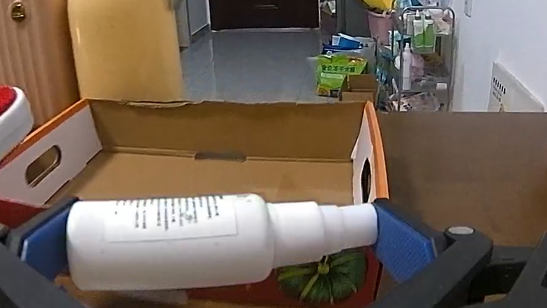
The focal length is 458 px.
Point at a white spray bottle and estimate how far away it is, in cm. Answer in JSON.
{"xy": [178, 242], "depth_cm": 11.2}
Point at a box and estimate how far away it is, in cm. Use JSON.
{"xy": [227, 143], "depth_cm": 51.0}
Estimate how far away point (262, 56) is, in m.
3.949
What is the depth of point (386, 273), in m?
0.308
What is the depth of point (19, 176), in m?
0.399
